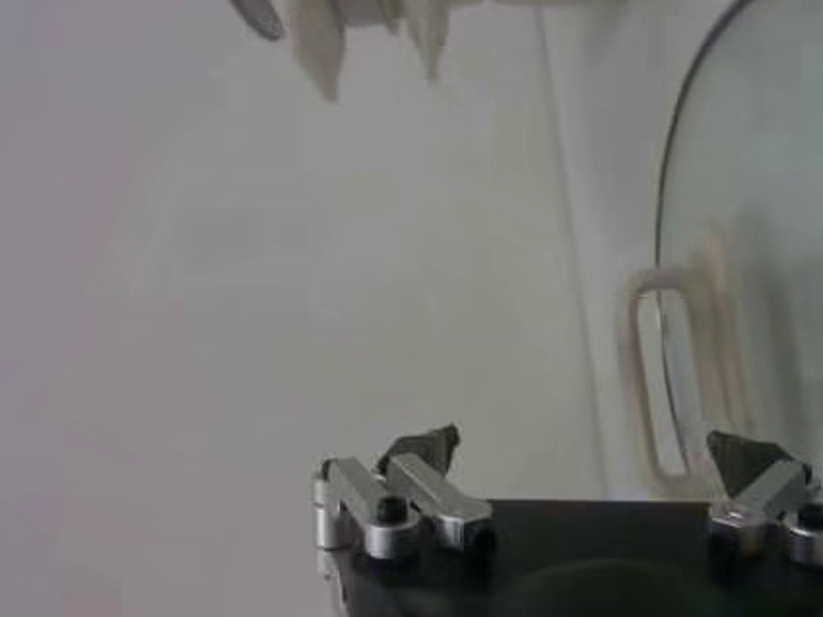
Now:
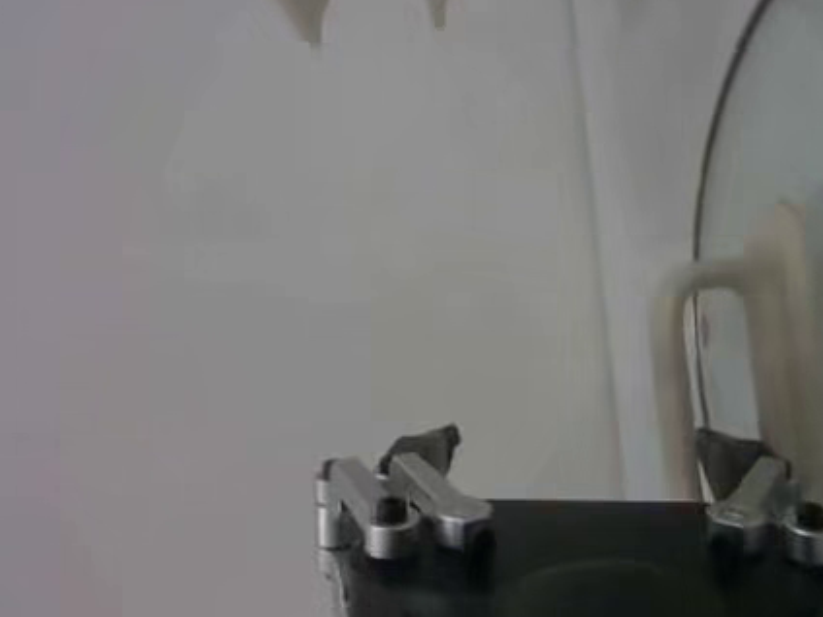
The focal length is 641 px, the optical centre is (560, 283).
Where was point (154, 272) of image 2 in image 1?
[178, 290]
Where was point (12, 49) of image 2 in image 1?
[41, 94]
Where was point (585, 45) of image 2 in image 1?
[557, 73]
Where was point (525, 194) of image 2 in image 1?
[509, 207]
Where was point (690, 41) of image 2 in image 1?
[642, 83]
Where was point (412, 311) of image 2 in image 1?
[412, 315]
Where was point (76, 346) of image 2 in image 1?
[111, 359]
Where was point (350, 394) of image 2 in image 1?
[360, 392]
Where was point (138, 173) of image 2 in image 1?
[160, 201]
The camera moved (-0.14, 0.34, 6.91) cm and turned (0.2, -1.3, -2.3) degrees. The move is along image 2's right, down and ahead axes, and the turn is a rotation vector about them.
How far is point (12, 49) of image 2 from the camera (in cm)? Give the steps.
Same point in image 1: (41, 94)
Lens distortion: small
Without the rotation = (41, 94) rotated by (-0.2, 1.3, 2.3) degrees = (73, 80)
Parallax in x = 73 − 12 = 61 px
Pixels from centre = 73 − 560 = -487 px
Depth = (focal length × move right − pixels from centre × move ahead) / parallax = (641 × (-0.14) − (-487) × 6.91) / 61 = (-89.74 − (-3365.17)) / 61 = 3275.43 / 61 = 53.7 cm
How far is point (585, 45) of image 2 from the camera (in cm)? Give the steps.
Same point in image 1: (557, 73)
Lens distortion: small
Without the rotation = (557, 73) rotated by (-0.2, 1.3, 2.3) degrees = (580, 76)
Parallax in y = 76 − 45 = 31 px
Pixels from centre = 76 − 283 = -207 px
Depth = (focal length × move down − pixels from centre × move ahead) / parallax = (641 × 0.34 − (-207) × 6.91) / 31 = (217.94 − (-1430.37)) / 31 = 1648.31 / 31 = 53.2 cm
